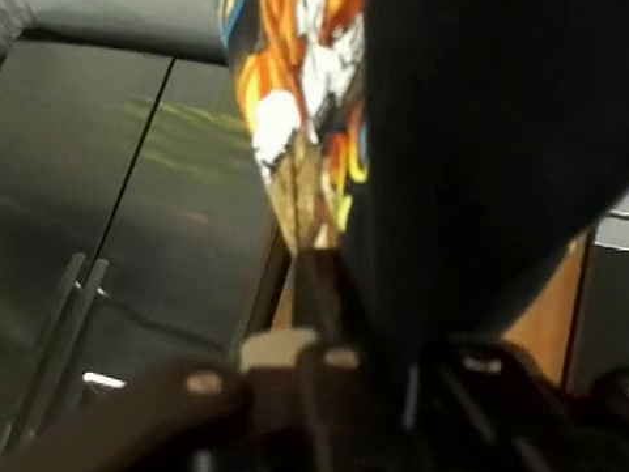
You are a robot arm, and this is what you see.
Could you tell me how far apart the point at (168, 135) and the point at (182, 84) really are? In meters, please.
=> 0.17
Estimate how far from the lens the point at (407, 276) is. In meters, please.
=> 0.14
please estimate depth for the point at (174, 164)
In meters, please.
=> 2.64
